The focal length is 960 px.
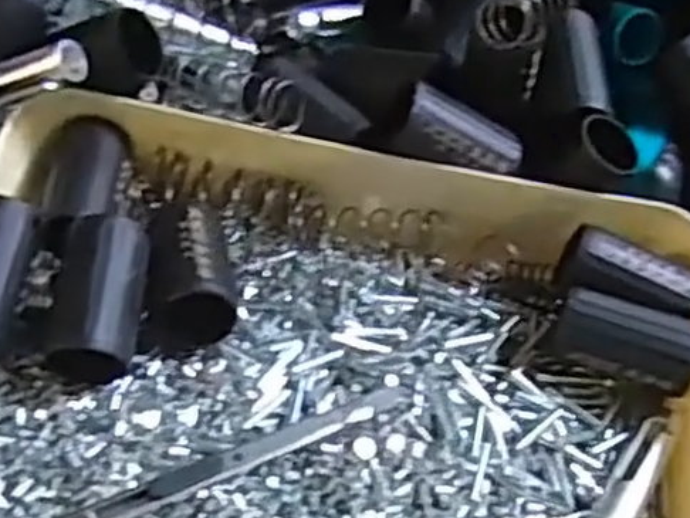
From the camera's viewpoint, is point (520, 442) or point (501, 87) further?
point (501, 87)

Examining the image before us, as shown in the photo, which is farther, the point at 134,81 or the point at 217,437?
the point at 134,81

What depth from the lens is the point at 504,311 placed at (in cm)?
45.1

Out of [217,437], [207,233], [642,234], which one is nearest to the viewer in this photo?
[217,437]

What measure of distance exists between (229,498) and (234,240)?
0.140m

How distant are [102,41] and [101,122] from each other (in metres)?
0.039

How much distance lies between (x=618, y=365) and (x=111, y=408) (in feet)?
0.696

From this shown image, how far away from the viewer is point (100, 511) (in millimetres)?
339

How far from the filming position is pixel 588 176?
44.3 centimetres

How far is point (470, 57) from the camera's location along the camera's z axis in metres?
0.460

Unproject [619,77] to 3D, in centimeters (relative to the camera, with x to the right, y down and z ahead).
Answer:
(14.4, -9.5, 50.2)

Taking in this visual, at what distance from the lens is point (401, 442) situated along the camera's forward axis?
38.0 cm

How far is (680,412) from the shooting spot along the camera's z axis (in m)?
0.409

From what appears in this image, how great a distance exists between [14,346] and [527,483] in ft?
0.711

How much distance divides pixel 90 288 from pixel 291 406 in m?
0.091

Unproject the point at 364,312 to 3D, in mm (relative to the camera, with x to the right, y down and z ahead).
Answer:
(9, 25, 436)

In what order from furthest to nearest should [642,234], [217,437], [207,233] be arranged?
[642,234], [207,233], [217,437]

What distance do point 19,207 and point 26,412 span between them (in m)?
0.081

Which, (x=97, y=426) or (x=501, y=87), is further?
(x=501, y=87)

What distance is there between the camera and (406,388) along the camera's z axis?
39.8 centimetres

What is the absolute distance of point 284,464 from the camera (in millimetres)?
370

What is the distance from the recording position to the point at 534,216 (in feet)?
1.487

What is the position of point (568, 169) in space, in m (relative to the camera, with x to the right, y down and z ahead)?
(0.104, -0.042, 0.445)
